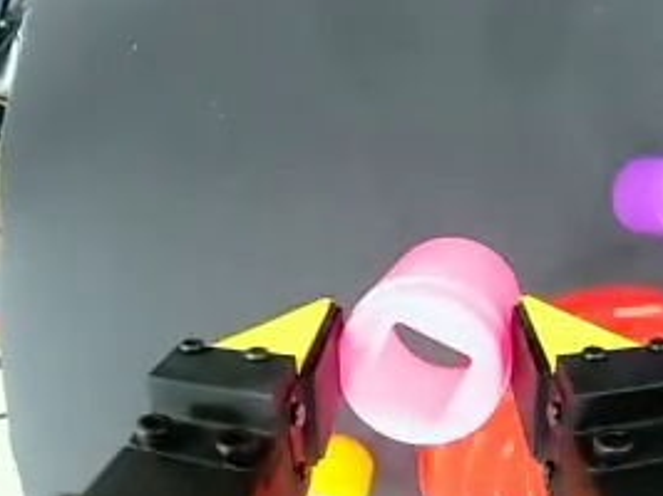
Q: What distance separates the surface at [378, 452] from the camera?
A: 24.6 cm.
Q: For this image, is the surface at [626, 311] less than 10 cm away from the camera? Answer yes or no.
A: No.
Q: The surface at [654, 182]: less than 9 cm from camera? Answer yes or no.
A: No.
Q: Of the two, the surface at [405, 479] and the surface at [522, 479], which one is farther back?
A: The surface at [405, 479].
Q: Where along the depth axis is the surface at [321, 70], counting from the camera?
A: 23.0 cm.
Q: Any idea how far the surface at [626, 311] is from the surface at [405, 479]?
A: 13.4 cm.
